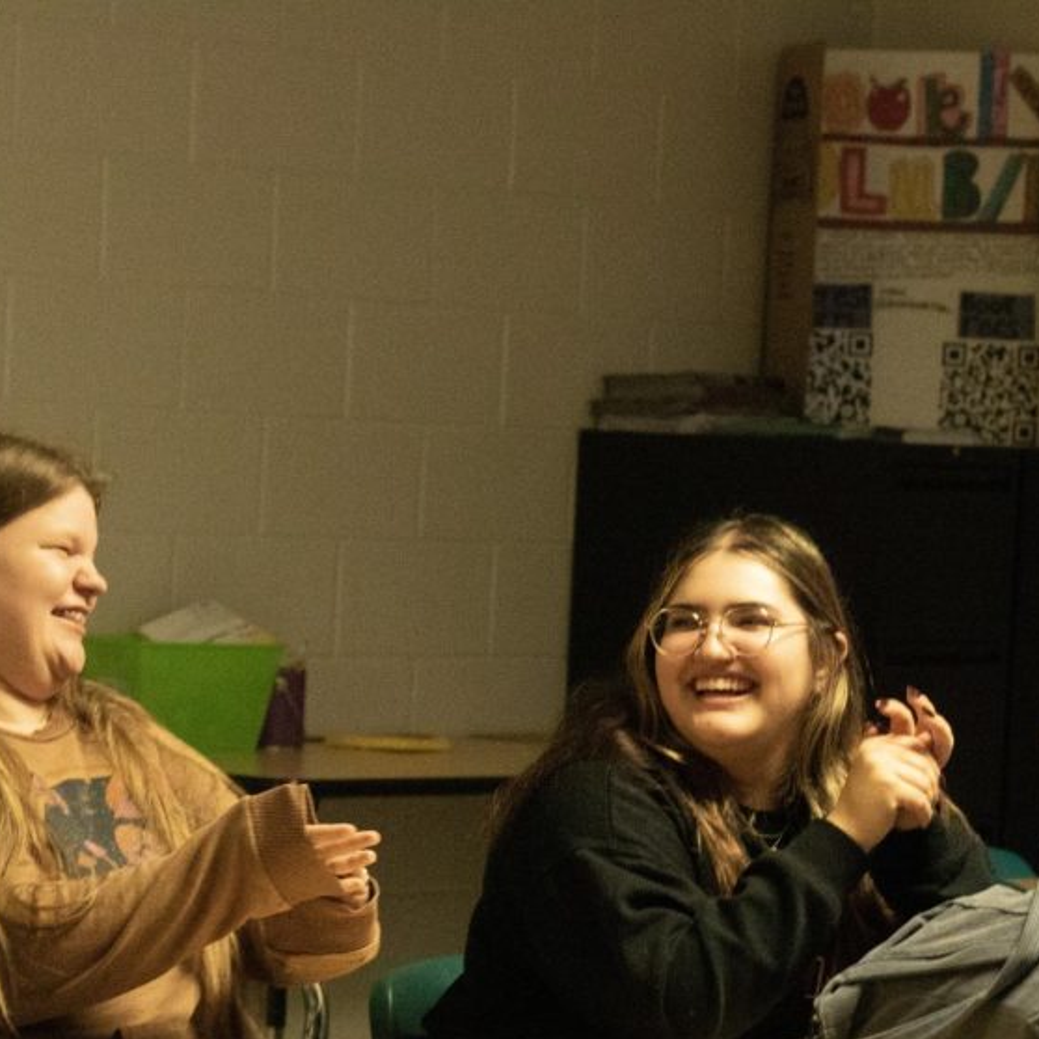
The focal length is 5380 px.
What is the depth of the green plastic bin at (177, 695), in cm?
913.7
